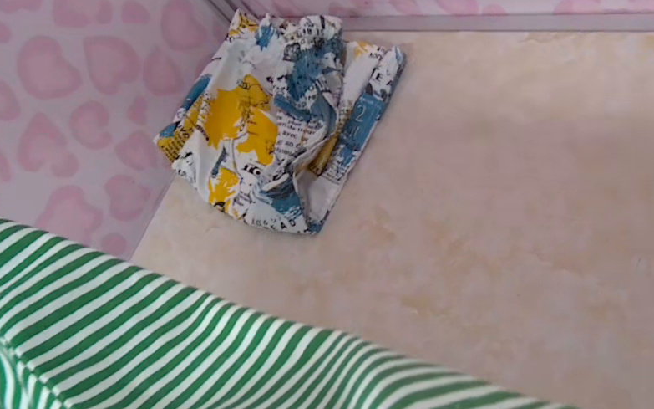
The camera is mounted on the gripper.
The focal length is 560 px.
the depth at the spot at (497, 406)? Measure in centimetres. 11.4
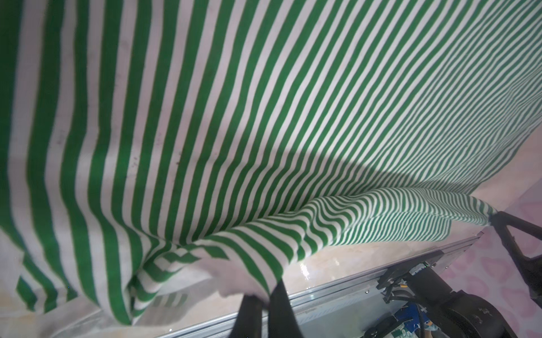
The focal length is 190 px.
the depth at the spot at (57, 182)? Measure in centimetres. 8.8
